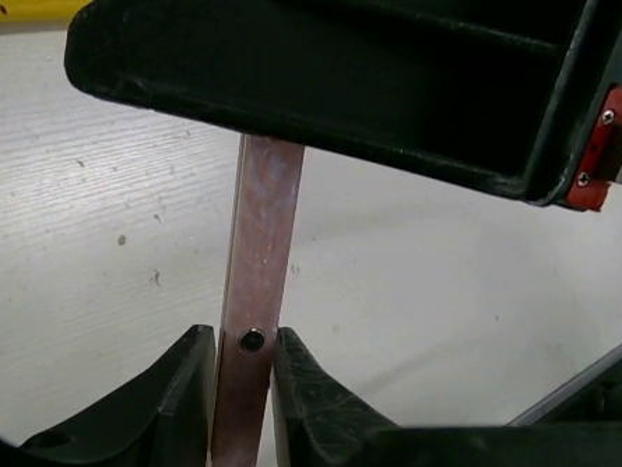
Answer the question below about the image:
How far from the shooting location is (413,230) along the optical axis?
1.319ft

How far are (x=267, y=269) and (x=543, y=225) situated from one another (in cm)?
41.9

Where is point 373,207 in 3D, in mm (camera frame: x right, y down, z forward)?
(43, -17, 388)

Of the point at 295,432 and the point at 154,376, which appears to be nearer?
the point at 295,432

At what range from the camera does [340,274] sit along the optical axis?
1.176 ft

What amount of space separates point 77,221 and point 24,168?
37mm

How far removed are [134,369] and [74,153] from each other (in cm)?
12.0

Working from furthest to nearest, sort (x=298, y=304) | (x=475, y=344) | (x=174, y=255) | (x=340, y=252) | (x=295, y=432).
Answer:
1. (x=475, y=344)
2. (x=340, y=252)
3. (x=298, y=304)
4. (x=174, y=255)
5. (x=295, y=432)

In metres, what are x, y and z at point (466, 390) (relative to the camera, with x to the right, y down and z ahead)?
(0.110, 0.112, 0.390)

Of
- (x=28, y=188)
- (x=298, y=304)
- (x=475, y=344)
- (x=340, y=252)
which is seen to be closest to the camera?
(x=28, y=188)

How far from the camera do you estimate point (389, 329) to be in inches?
14.48

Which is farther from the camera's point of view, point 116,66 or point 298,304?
point 298,304

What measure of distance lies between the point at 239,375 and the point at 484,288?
33.8 centimetres

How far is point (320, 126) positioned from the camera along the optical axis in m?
0.102

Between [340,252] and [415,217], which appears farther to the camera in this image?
[415,217]

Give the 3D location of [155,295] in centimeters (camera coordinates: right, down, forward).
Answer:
(-8.4, 3.4, 29.0)

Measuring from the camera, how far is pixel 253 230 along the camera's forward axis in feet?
0.380

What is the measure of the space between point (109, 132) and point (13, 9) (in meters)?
0.077

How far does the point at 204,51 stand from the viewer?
0.097 m

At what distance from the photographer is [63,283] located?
266 mm

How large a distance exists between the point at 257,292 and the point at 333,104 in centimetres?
4.3

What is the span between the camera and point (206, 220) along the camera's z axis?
318mm

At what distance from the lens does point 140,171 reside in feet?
0.997
